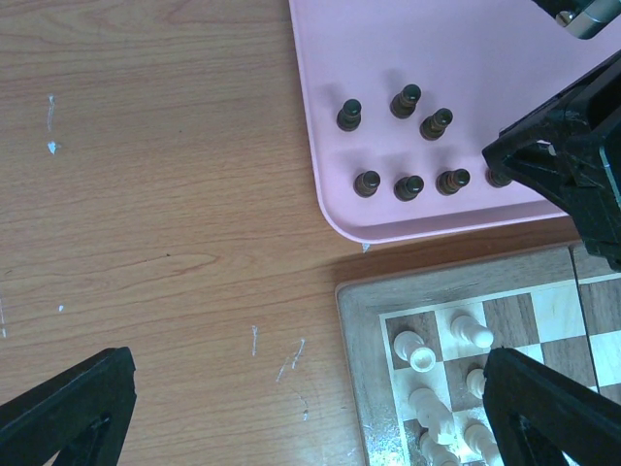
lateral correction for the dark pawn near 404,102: Right
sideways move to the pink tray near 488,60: Right by 120 millimeters
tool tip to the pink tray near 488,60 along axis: 208 millimeters
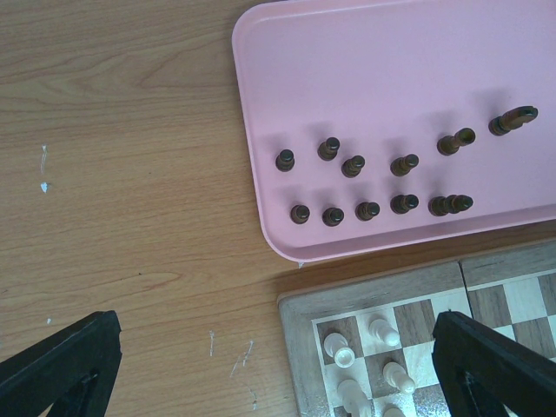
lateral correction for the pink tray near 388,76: Right
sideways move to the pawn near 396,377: Right by 85 millimeters
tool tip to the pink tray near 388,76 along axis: 247 millimeters
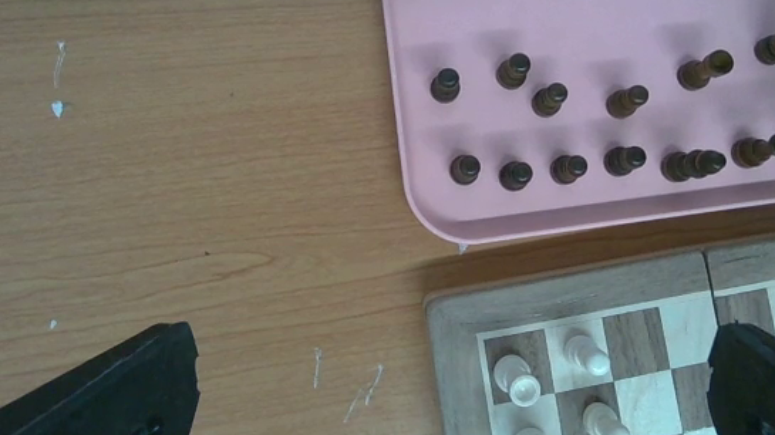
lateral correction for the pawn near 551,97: Right
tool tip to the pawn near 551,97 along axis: 198 millimeters
